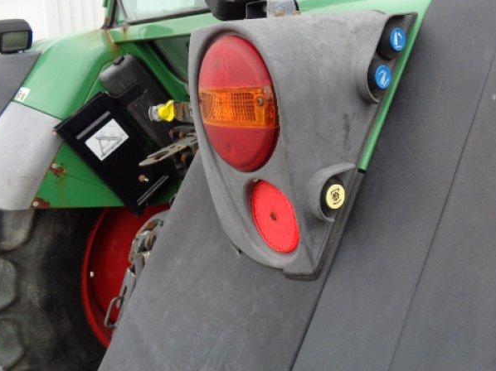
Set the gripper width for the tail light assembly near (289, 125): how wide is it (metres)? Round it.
0.22 metres.

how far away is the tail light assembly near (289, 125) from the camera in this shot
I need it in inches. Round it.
39 inches.

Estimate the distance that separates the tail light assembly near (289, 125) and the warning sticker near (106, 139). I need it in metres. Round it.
0.86 metres.

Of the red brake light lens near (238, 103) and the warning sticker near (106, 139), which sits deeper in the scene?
The warning sticker.

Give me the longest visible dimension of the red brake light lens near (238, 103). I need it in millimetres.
163 millimetres.

